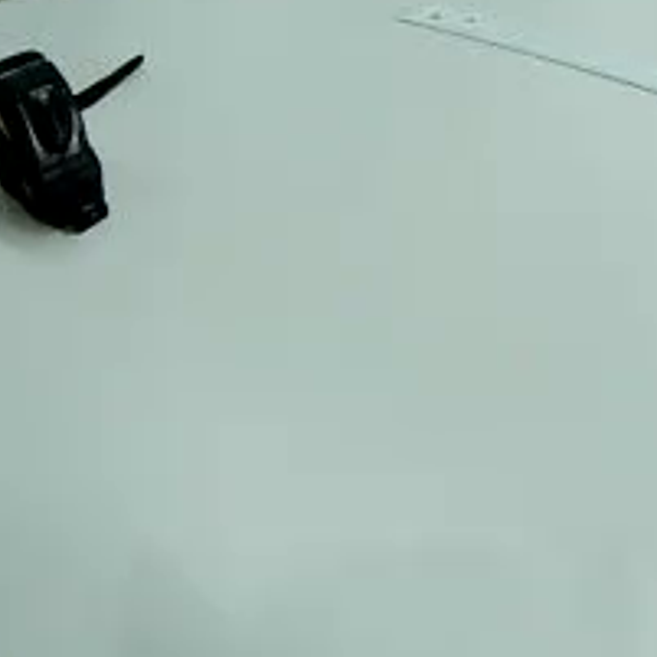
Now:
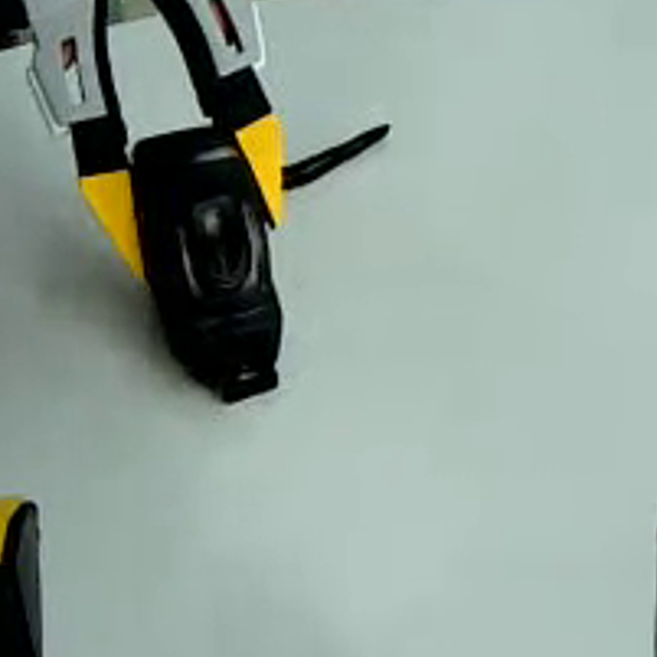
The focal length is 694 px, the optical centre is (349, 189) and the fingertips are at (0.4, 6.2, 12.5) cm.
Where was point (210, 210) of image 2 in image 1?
[42, 91]
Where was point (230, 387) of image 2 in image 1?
[77, 220]
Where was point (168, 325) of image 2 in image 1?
[17, 193]
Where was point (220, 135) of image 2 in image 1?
[37, 58]
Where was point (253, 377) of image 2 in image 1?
[92, 208]
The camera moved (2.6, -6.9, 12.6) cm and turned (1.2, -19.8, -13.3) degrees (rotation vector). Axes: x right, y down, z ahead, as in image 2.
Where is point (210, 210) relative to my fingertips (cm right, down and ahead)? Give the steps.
Match in image 1: (42, 91)
Lens distortion: too large to triangulate
Depth ≈ 25.2 cm
Right of the camera = (x - centre x) · depth / focal length = (210 - 349) · 25.2 / 694 = -5.0 cm
Down from the camera = (y - centre y) · depth / focal length = (210 - 189) · 25.2 / 694 = 0.8 cm
Offset = (right, down, depth) - fingertips = (-5.0, 0.8, 25.2) - (0.4, 6.2, 12.5) = (-5.4, -5.4, 12.7) cm
Between the fingers? no
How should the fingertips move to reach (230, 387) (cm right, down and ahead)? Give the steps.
Match in image 1: (77, 220)
Lens distortion: large, but it mostly cancels out here
Without the rotation = (77, 220) rotated by (-1.2, 19.8, 13.3) degrees = (326, 200)
Parallax in y = 200 - 387 = -187 px
Pixels from centre = 200 - 189 = 11 px
Depth = (focal length · move down - pixels from centre · move ahead) / parallax = (694 · (-6.9) - 11 · 12.6) / (-187) = (-4788.6 - 138.6) / (-187) = -4927.2 / (-187) = 26.3 cm
Right of the camera ≈ -4.7 cm
Down from the camera ≈ 7.8 cm
Offset = (right, down, depth) - fingertips = (-4.7, 7.8, 26.3) - (0.4, 6.2, 12.5) = (-5.1, 1.6, 13.8) cm
Between the fingers? no
